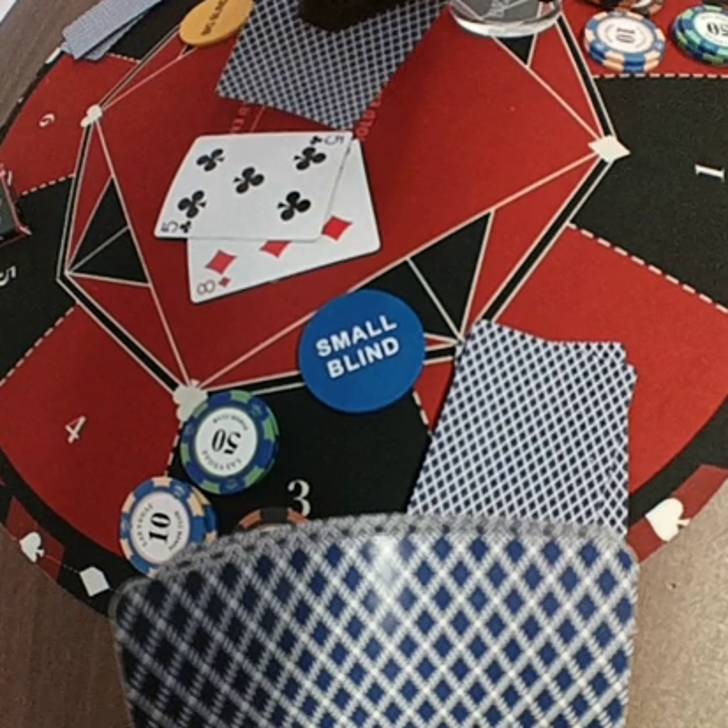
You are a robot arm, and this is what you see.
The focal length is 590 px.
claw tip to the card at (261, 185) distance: 0.228 metres.
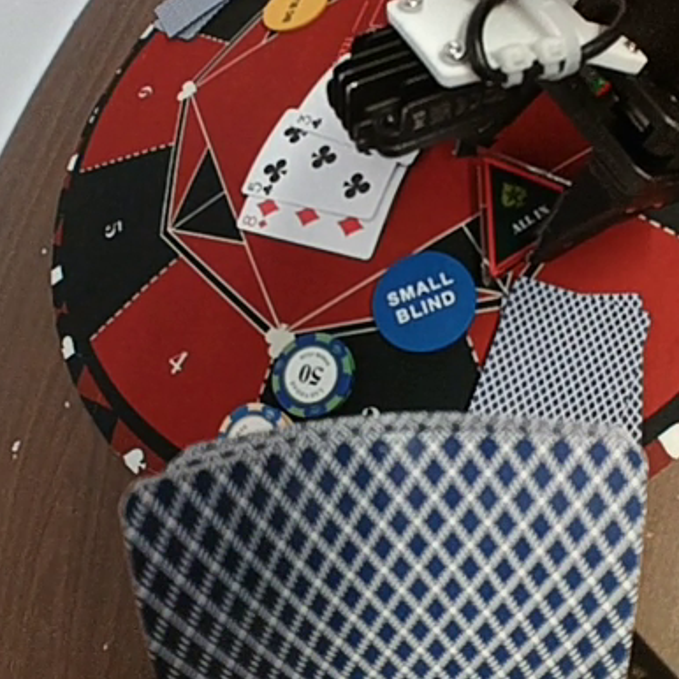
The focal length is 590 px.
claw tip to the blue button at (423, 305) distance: 0.184 metres.
